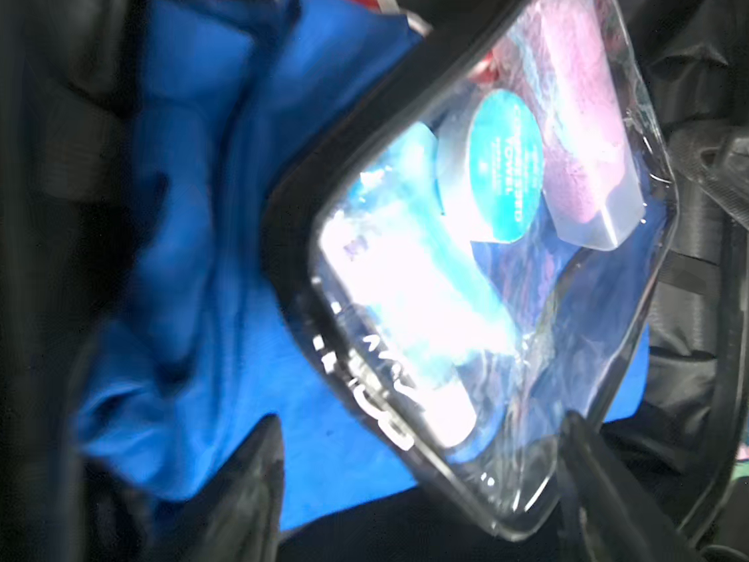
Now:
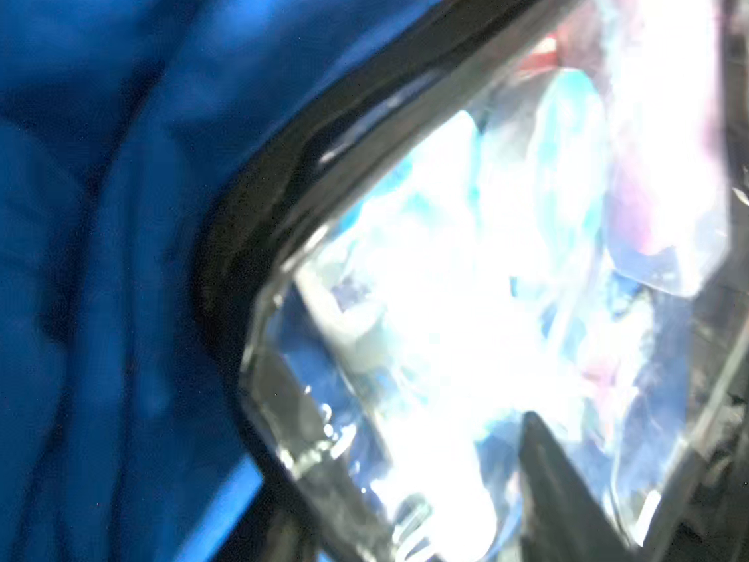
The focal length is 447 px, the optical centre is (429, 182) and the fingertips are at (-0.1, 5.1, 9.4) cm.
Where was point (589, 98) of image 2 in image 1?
[517, 108]
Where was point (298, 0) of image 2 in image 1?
[329, 46]
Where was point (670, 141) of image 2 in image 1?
[582, 136]
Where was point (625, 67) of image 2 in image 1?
[541, 84]
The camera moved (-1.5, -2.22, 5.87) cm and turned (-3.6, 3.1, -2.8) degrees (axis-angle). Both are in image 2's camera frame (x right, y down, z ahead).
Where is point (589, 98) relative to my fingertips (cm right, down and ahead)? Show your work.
In image 1: (517, 108)
Lens distortion: small
Without the rotation = (517, 108) rotated by (3.6, -3.1, 2.8) degrees = (497, 83)
Shift in x = 497 - 589 = -92 px
Pixels from centre = 497 - 429 = 68 px
Depth = (focal length · move right - pixels from centre · move ahead) / shift = (447 · (-1.5) - 68 · 5.87) / (-92) = (-670.5 - 399.16) / (-92) = -1069.66 / (-92) = 11.6 cm
Right of the camera ≈ 4.2 cm
Down from the camera ≈ -2.0 cm
From the fingertips = (right, down, depth) - fingertips = (4.2, -2.0, 11.6) - (-0.1, 5.1, 9.4) = (4.3, -7.1, 2.2) cm
Would closing now pinch that exact spot? no
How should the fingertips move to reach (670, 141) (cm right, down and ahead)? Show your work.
In image 1: (582, 136)
Lens distortion: small
Without the rotation = (582, 136) rotated by (3.6, -3.1, 2.8) degrees = (559, 115)
Shift in x = 559 - 670 = -111 px
Pixels from centre = 559 - 429 = 130 px
Depth = (focal length · move right - pixels from centre · move ahead) / shift = (447 · (-1.5) - 130 · 5.87) / (-111) = (-670.5 - 763.1) / (-111) = -1433.6 / (-111) = 12.9 cm
Right of the camera = (x - centre x) · depth / focal length = (670 - 429) · 12.9 / 447 = 7.0 cm
Down from the camera = (y - centre y) · depth / focal length = (141 - 182) · 12.9 / 447 = -1.2 cm
From the fingertips = (right, down, depth) - fingertips = (7.0, -1.2, 12.9) - (-0.1, 5.1, 9.4) = (7.1, -6.3, 3.5) cm
Would closing now pinch that exact spot? no
